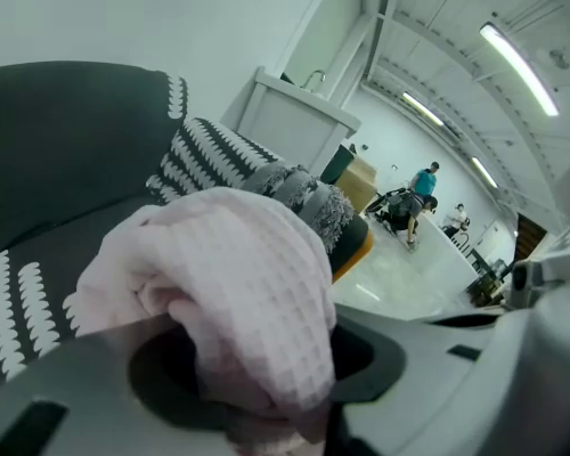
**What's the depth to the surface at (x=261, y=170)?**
34.8 centimetres

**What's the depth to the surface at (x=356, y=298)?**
107.9 centimetres

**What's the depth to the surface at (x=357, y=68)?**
216.6 centimetres

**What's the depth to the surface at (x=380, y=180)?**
431.5 centimetres

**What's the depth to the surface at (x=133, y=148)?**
27.2 centimetres

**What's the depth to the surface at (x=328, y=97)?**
194.1 centimetres

